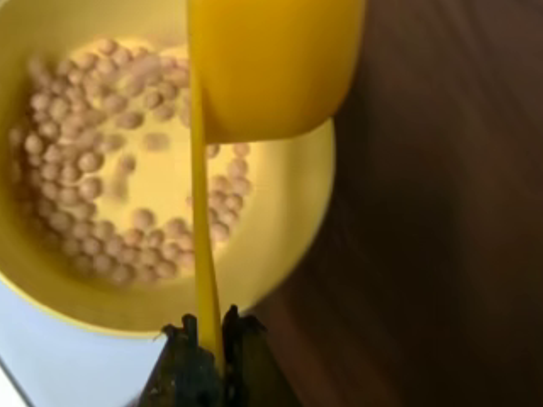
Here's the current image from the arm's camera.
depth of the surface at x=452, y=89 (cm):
31.2
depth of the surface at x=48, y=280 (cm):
15.8
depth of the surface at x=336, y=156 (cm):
27.9
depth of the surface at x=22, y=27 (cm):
15.9
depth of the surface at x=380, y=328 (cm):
27.3
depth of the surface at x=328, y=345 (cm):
26.2
